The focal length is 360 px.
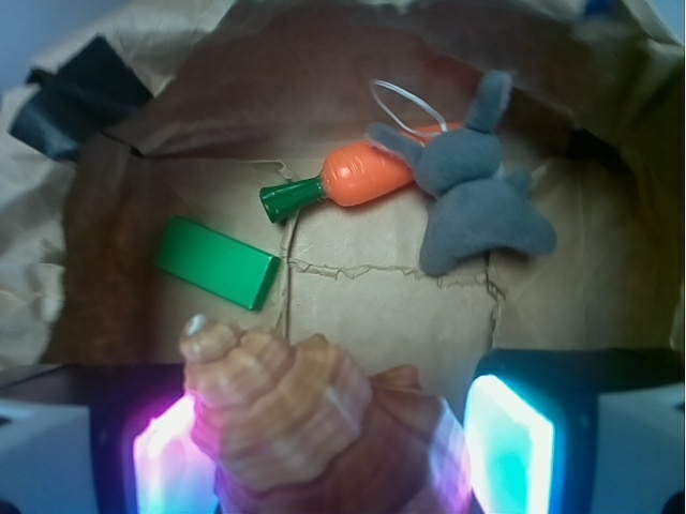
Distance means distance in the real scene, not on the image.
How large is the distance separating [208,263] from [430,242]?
0.110 metres

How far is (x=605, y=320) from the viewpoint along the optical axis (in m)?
0.167

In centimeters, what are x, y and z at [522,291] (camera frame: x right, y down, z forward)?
(10.0, 1.5, 17.6)

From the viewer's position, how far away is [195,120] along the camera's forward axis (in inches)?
7.39

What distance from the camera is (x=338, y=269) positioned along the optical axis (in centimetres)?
18.8

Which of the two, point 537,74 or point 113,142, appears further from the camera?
point 113,142

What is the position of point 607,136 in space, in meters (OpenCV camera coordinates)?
(0.108, -0.049, 0.127)

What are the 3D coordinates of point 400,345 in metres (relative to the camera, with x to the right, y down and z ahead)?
(0.038, 0.043, 0.182)

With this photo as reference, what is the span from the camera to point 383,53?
0.156m

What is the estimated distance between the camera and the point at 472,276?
18.0 centimetres

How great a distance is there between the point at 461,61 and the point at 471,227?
7.3 centimetres

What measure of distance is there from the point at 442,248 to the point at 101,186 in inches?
6.54

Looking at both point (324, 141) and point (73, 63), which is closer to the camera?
point (73, 63)

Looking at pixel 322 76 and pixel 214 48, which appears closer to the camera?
pixel 214 48

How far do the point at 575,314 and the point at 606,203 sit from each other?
57 mm

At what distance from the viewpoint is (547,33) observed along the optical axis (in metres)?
0.108

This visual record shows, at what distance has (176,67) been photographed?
0.110m

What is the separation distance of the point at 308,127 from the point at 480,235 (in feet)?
0.357

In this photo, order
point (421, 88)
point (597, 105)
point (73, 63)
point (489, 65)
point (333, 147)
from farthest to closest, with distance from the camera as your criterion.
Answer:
point (333, 147)
point (421, 88)
point (489, 65)
point (597, 105)
point (73, 63)

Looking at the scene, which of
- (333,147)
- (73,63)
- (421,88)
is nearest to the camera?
(73,63)

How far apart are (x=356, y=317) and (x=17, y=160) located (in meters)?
0.151

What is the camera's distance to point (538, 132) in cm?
17.5

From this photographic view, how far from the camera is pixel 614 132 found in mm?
122
